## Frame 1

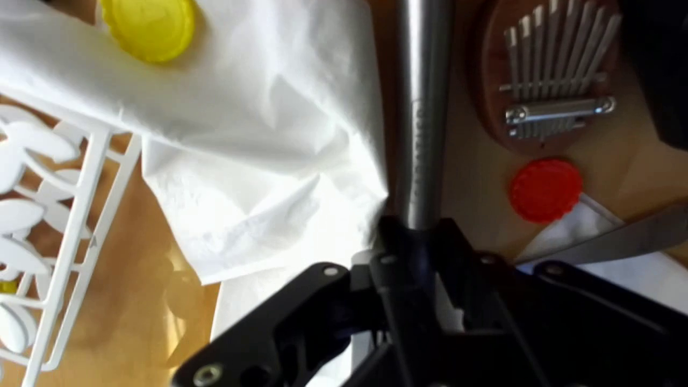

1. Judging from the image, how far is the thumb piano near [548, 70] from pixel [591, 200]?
3.1 inches
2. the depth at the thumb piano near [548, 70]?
5.7 inches
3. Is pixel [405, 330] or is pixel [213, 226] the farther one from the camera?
Pixel [213, 226]
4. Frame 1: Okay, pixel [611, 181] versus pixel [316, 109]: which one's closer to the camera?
Pixel [316, 109]
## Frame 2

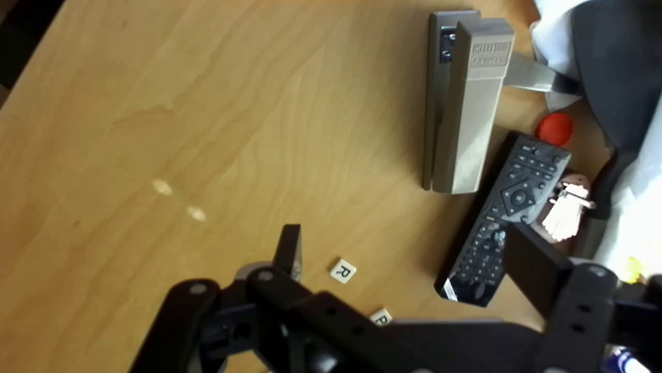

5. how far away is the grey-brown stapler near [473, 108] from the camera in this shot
11.2 inches
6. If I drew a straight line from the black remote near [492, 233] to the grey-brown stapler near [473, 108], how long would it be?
4.5 inches
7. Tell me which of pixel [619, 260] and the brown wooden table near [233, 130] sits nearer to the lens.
The brown wooden table near [233, 130]
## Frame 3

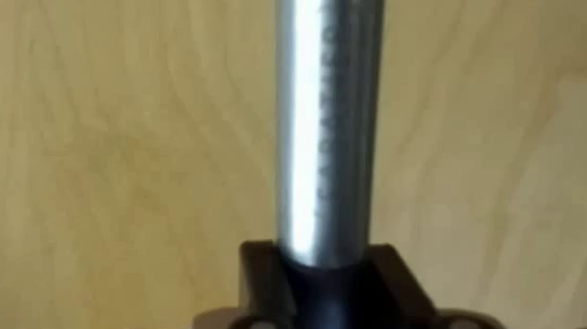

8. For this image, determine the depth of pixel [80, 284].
9.9 inches
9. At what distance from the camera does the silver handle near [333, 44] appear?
5.6 inches
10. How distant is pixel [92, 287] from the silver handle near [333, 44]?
5.7 inches
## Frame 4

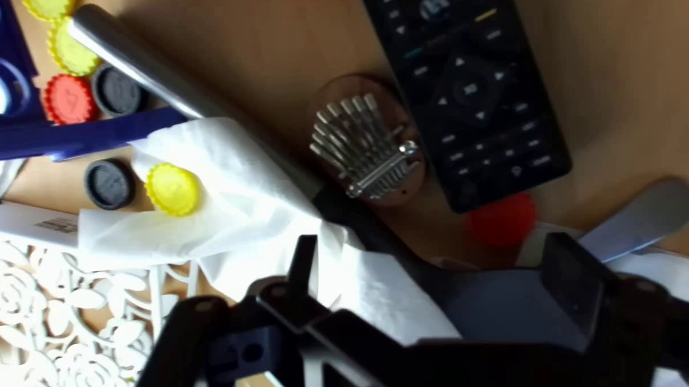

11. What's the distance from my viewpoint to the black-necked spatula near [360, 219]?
8.1 inches
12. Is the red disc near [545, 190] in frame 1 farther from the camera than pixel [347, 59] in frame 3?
Yep
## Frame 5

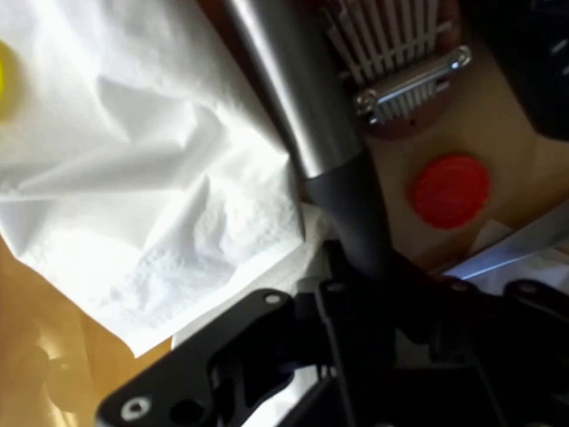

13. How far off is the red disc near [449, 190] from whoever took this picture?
7.1 inches
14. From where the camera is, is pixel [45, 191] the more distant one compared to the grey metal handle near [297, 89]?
Yep
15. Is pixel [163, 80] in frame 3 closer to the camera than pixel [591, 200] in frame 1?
Nope
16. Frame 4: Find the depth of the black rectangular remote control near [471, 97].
7.0 inches
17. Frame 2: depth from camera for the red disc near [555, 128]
13.0 inches
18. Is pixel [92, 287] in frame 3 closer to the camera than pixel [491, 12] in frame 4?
Nope
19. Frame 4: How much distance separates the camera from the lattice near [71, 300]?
10.6 inches
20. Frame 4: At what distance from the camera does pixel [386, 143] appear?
7.8 inches
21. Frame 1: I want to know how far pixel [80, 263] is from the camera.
7.1 inches
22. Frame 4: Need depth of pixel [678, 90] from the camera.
7.1 inches
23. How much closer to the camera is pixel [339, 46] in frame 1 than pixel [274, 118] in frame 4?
4.1 inches
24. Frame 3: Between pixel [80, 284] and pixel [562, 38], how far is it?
6.5 inches
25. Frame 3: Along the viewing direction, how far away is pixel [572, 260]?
10.7 inches
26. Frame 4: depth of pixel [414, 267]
8.1 inches
